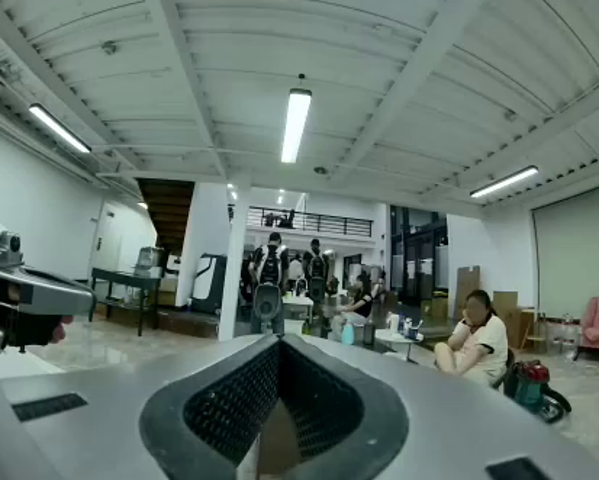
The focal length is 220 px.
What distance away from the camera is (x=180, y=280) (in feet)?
11.19

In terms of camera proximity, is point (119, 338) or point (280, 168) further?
point (280, 168)

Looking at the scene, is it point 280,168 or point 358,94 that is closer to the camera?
point 358,94

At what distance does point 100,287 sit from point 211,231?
9.342 feet

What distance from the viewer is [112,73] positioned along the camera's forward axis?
4.622 ft

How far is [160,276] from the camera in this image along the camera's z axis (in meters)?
3.91

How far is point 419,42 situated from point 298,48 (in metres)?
0.95

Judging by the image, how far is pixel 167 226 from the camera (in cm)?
473.2

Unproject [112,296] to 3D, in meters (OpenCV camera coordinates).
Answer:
(-3.463, 1.109, 3.241)

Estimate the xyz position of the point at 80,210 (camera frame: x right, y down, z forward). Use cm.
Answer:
(-490.6, -60.3, 357.2)

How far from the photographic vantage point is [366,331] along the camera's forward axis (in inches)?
54.66

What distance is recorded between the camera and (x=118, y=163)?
332.9cm

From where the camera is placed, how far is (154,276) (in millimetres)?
3783

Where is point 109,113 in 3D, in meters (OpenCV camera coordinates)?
(-2.468, -1.648, 2.016)

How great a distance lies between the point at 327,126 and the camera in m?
2.43

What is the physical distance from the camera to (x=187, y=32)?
117.9 centimetres

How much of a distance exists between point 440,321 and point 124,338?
6.18 meters

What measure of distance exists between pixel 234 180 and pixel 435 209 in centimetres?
396.2

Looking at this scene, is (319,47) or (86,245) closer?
(319,47)

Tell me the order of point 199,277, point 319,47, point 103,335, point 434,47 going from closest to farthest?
point 434,47 → point 319,47 → point 103,335 → point 199,277

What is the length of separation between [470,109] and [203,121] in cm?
287.3

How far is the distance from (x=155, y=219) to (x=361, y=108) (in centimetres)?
486.3

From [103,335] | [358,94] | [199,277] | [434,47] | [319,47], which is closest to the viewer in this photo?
[434,47]
